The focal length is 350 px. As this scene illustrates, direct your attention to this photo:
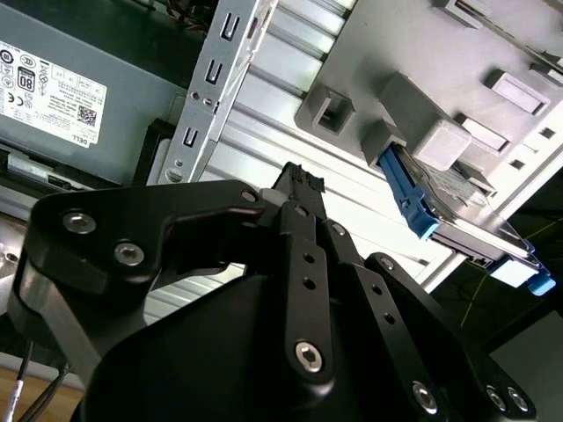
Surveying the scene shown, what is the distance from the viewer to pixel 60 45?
0.588 ft

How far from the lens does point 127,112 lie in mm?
197

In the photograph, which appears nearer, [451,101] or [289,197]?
[289,197]

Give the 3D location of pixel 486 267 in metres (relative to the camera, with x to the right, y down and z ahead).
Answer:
(0.152, 0.043, 0.254)

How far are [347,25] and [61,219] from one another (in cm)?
30.4

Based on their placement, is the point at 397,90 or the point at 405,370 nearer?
the point at 405,370

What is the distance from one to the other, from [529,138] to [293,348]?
40.2 centimetres

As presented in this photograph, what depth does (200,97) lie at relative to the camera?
6.92 inches

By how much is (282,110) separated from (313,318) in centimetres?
30.5

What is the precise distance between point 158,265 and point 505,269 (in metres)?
0.258

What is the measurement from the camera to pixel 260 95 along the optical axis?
344mm

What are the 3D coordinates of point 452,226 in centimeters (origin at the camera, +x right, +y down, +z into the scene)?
(11.7, 1.1, 23.4)

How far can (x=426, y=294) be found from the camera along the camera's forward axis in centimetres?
11.0

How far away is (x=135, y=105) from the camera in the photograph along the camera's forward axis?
0.195 meters

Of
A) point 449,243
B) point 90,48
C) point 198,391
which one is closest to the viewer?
point 198,391

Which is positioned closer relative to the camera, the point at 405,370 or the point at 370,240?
the point at 405,370

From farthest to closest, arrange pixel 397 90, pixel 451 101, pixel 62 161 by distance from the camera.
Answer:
1. pixel 451 101
2. pixel 397 90
3. pixel 62 161

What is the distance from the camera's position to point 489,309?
161.4 cm

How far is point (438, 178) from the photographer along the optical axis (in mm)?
292

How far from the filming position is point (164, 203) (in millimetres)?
90

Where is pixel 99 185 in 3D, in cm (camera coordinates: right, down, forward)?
(-11.3, -1.5, 21.6)

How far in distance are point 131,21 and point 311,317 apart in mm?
261

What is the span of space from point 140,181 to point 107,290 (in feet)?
0.506
